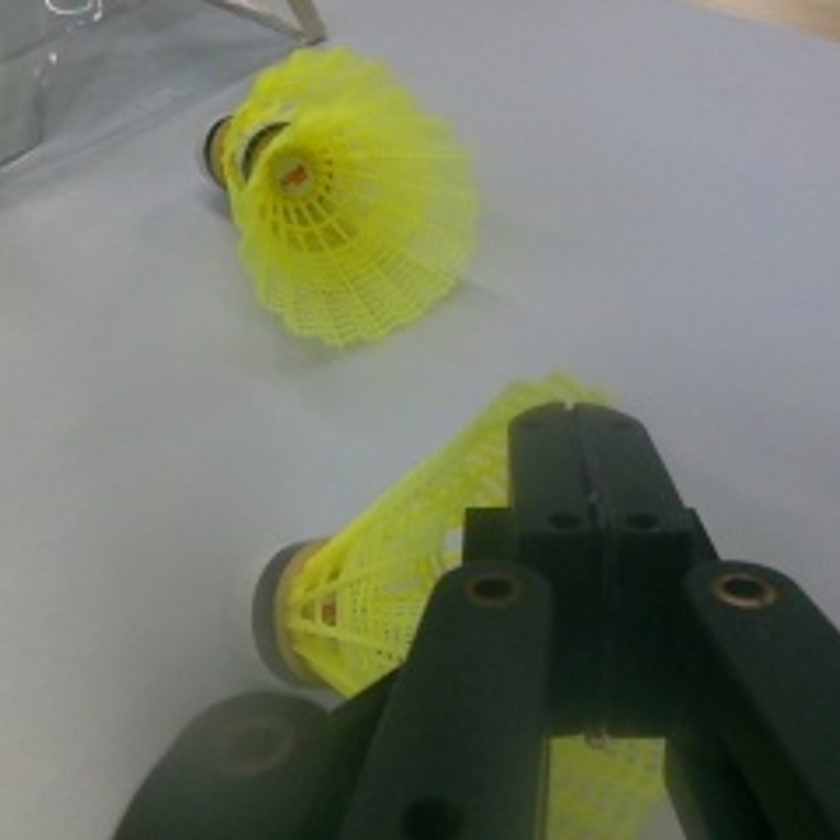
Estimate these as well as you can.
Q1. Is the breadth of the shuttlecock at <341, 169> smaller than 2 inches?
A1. no

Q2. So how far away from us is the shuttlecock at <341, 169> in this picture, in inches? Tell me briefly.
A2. 9.0 inches.

